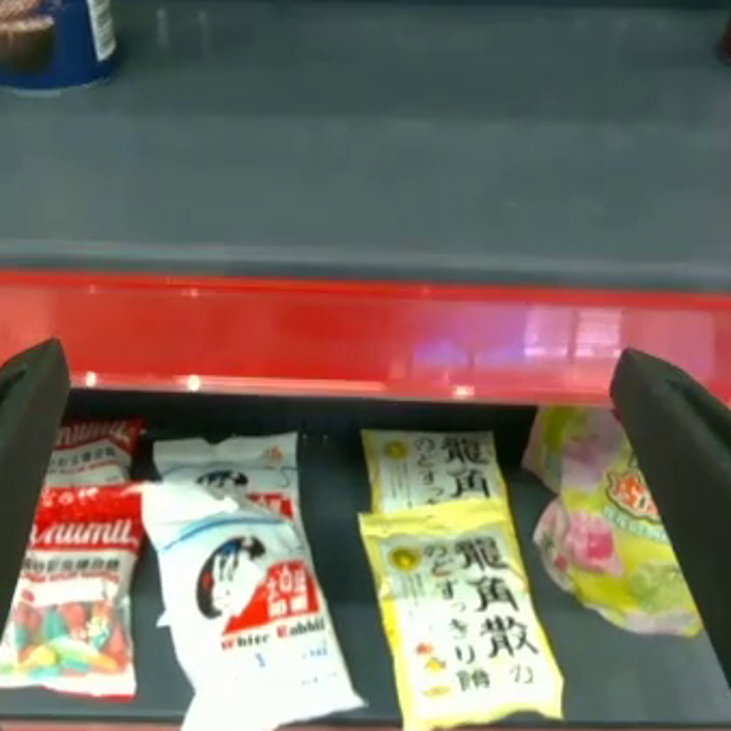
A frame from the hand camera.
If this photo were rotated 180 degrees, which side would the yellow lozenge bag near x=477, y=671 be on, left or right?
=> Left.
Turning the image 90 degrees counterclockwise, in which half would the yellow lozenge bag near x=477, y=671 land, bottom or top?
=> Top.
